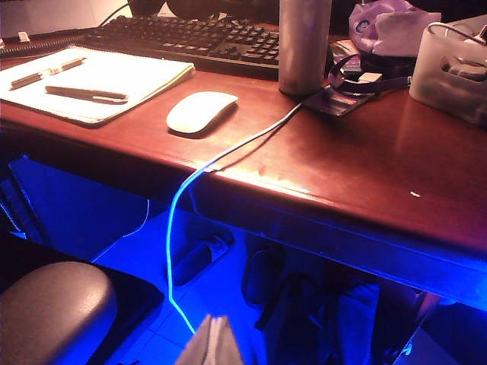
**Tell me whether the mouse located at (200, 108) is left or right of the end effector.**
Left, no doubt.

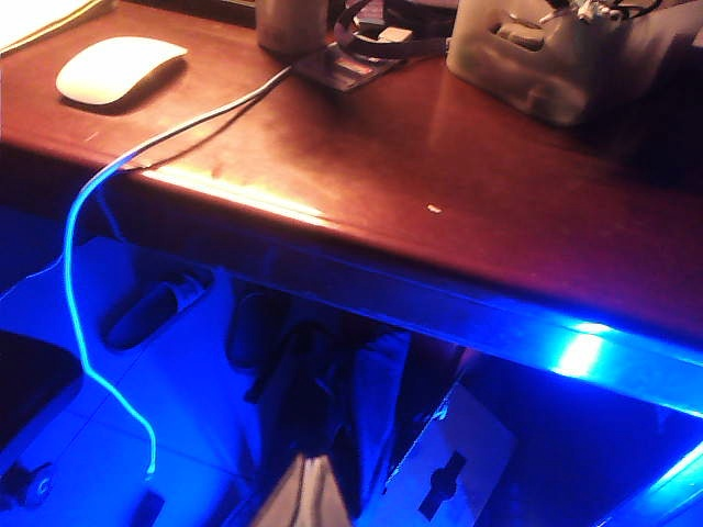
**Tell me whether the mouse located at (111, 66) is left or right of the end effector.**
Left, no doubt.

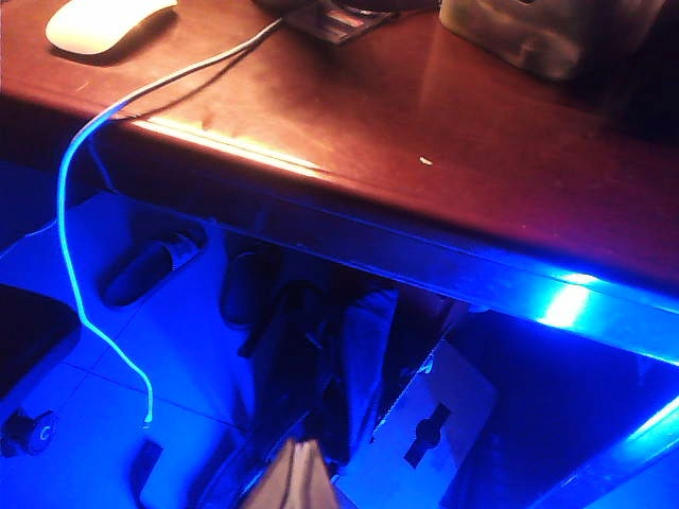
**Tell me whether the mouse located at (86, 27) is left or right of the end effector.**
Left, no doubt.

